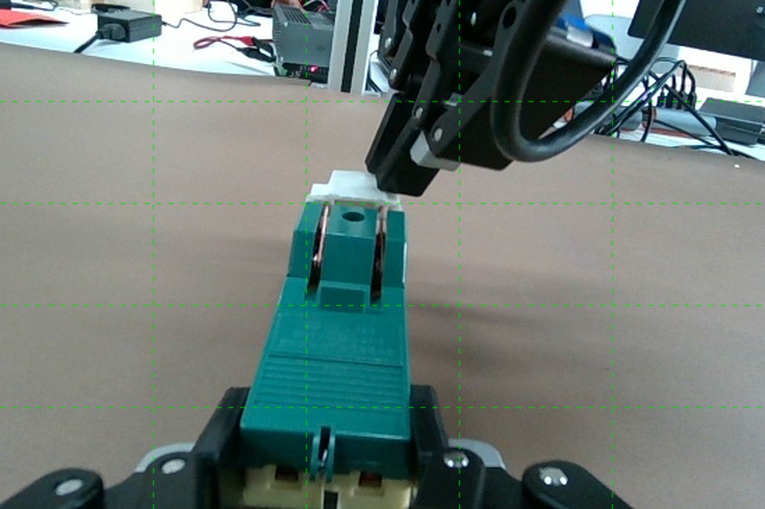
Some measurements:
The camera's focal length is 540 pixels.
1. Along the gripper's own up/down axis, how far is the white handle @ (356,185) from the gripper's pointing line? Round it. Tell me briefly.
7 cm up in the wrist view.
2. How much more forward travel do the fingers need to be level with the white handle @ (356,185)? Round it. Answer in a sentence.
The white handle @ (356,185) is 7 cm ahead.
